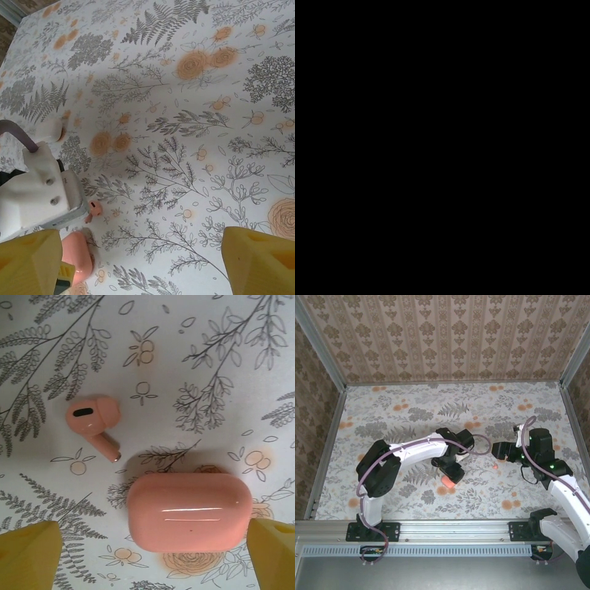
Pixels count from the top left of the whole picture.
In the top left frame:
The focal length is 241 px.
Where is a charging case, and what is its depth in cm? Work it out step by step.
Location: (77, 257)
Edges: (68, 235), (85, 279)
Size in the image = √((85 − 68)² + (279 − 235)²) = 47 px
Physical size ≈ 5.7 cm
Depth = focal length × physical size / size in the image = 241 × 5.7 / 47 = 29.2 cm
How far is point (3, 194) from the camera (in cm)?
20.2
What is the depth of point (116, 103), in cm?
37.8
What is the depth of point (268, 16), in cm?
28.6
